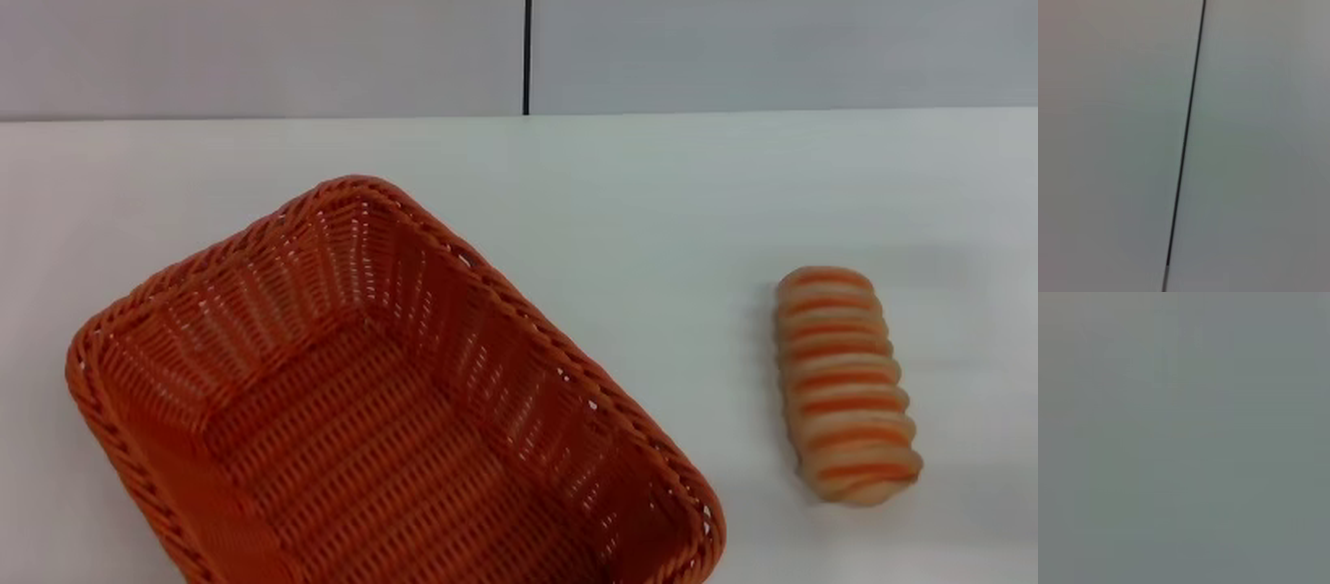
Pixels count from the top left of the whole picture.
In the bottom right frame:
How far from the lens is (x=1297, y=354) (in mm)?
426

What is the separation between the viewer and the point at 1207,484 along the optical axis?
0.39m

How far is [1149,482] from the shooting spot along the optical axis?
400 mm

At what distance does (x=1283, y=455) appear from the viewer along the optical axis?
395mm

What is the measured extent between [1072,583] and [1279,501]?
4.36 inches

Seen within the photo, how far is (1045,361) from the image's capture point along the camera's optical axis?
1.498 feet

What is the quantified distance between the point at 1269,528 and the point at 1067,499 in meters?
0.11

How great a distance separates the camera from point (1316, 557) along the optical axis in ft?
1.19

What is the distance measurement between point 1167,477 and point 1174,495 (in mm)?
13

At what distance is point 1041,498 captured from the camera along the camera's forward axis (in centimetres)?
40.4

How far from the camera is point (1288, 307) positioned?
1.454ft

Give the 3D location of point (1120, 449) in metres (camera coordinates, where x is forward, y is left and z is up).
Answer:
(0.415, 0.034, -0.007)

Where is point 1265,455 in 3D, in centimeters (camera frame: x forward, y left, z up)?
(39.7, -4.3, -0.9)

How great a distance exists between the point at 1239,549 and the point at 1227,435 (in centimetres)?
6.8
